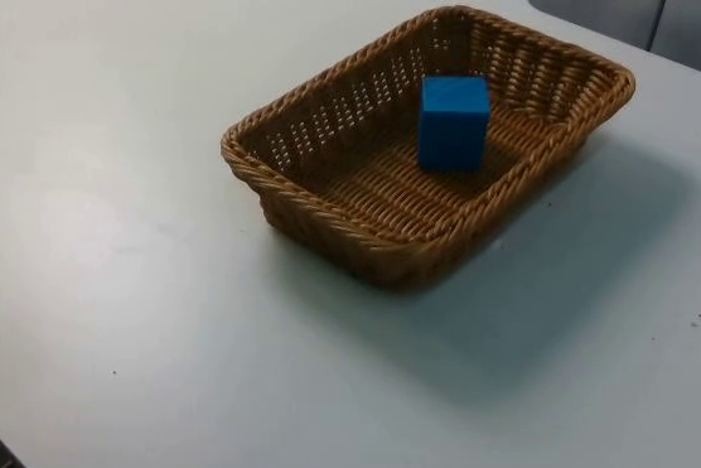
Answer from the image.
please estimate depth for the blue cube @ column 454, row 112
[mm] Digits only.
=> 589
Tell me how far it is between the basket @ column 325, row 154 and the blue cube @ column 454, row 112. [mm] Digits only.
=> 111
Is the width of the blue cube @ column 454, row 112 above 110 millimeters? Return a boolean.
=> false
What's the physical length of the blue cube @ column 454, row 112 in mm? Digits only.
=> 73
